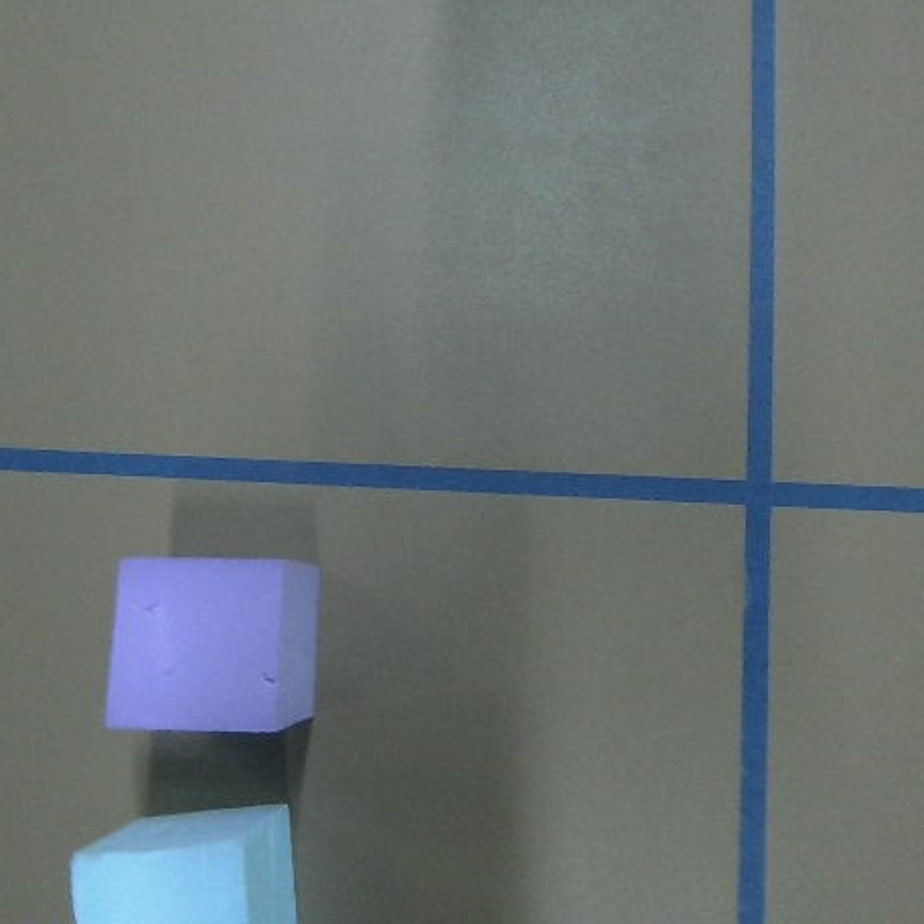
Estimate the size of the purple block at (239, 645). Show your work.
Physical size: about 7.8 cm
Endpoints: (112, 642), (314, 647)
Size in the image = sqrt((314 - 112)^2 + (647 - 642)^2) = 202 px
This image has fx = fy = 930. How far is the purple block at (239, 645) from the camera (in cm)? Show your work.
Depth = focal length * physical size / size in the image = 930 * 7.8 / 202 = 35.9 cm
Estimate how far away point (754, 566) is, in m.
0.38
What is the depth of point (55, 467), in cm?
41.1
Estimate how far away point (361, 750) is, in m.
0.38
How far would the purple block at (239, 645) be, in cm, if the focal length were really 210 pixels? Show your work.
Depth = focal length * physical size / size in the image = 210 * 7.8 / 202 = 8.1 cm
